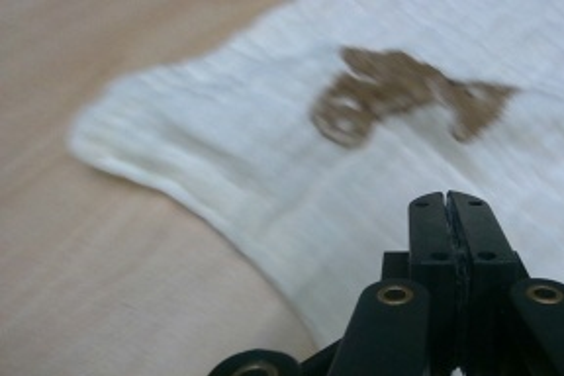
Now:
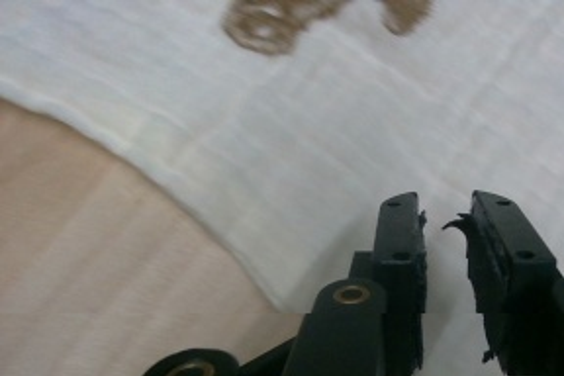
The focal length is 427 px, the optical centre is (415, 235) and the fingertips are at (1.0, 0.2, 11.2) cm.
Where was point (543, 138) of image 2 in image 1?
out of view
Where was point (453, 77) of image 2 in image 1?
[507, 181]
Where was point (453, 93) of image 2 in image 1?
[506, 195]
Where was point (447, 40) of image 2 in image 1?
[505, 151]
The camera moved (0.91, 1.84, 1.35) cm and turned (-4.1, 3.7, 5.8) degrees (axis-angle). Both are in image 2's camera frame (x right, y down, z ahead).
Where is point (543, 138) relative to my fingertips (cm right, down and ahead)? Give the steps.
Same point in image 1: out of view, so can't triangulate
Depth ≈ 14.4 cm
Right of the camera = (x − centre x) × depth / focal length = (543 − 415) × 14.4 / 427 = 4.3 cm
Down from the camera = (y − centre y) × depth / focal length = (138 − 235) × 14.4 / 427 = -3.3 cm
From the fingertips = (right, down, depth) − fingertips = (4.3, -3.3, 14.4) − (1.0, 0.2, 11.2) = (3.3, -3.5, 3.2) cm
Would closing now pinch that exact spot? no
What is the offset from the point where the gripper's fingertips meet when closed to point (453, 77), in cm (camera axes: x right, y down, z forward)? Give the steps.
Same point in image 1: (507, 181)
Lens distortion: small
Corrected for the turn = (507, 181) rotated by (4.1, -3.7, -5.8) degrees = (472, 143)
Shift in y = 143 − 77 = 66 px
Pixels from centre = 143 − 235 = -92 px
Depth = (focal length × move down − pixels from centre × move ahead) / shift = (427 × 1.84 − (-92) × 1.35) / 66 = (785.68 − (-124.2)) / 66 = 909.88 / 66 = 13.8 cm
Right of the camera = (x − centre x) × depth / focal length = (453 − 415) × 13.8 / 427 = 1.2 cm
Down from the camera = (y − centre y) × depth / focal length = (77 − 235) × 13.8 / 427 = -5.1 cm
From the fingertips = (right, down, depth) − fingertips = (1.2, -5.1, 13.8) − (1.0, 0.2, 11.2) = (0.2, -5.3, 2.6) cm
Would closing now pinch that exact spot? no
